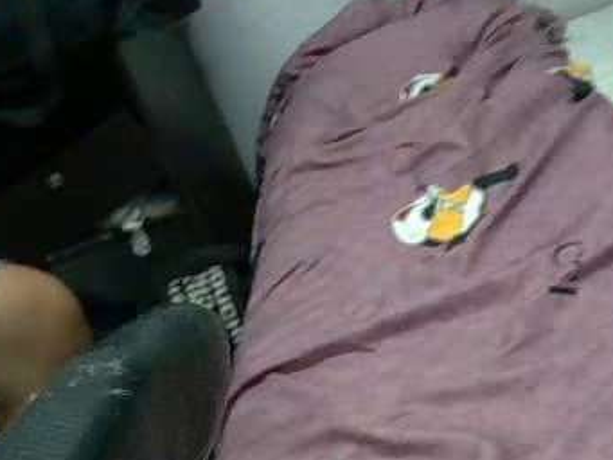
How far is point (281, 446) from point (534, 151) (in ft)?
1.343

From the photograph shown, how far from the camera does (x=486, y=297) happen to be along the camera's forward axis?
0.513 metres

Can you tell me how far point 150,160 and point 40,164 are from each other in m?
0.150

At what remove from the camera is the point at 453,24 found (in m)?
1.172

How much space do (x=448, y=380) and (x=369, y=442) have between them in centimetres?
6.5

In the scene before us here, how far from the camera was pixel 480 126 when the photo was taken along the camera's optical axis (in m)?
0.802

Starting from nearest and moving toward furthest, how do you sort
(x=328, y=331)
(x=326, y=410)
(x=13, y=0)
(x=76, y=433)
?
(x=76, y=433) → (x=326, y=410) → (x=328, y=331) → (x=13, y=0)

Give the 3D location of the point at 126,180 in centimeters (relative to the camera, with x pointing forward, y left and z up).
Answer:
(108.6, 24.8, 6.6)

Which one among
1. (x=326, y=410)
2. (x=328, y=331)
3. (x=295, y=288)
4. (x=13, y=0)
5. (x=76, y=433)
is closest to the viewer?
(x=76, y=433)

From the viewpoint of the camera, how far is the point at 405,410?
16.91 inches

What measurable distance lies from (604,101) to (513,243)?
1.046 ft

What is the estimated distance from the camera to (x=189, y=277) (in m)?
1.108

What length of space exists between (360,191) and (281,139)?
0.302m

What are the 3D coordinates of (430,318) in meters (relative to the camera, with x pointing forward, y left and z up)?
(0.522, -0.090, -0.065)

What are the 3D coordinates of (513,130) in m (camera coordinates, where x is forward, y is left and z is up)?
(0.778, -0.223, 0.108)

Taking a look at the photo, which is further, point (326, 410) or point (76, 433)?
point (326, 410)

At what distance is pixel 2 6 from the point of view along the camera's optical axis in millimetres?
977

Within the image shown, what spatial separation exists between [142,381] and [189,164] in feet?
3.557

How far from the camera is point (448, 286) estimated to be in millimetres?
548

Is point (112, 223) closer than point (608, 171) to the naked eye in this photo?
No

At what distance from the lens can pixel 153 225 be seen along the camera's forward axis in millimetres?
1113

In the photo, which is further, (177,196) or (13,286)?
(177,196)

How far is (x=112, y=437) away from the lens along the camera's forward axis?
6.7cm
